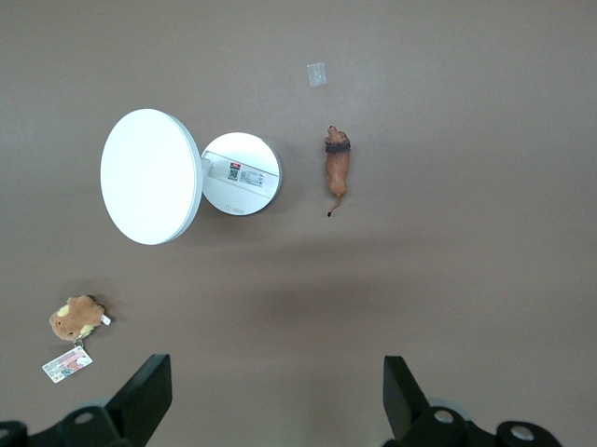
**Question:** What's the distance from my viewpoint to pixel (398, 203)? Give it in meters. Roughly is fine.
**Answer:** 0.54 m

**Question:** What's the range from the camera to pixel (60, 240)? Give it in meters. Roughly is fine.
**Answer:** 0.58 m

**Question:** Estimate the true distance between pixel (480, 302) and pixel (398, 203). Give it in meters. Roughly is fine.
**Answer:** 0.20 m

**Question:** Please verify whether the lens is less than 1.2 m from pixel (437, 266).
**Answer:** Yes

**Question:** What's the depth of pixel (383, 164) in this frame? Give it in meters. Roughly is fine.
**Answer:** 0.53 m

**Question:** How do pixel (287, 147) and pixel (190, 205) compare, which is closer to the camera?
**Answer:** Pixel (190, 205)

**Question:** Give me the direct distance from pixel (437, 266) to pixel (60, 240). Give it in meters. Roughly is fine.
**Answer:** 0.60 m

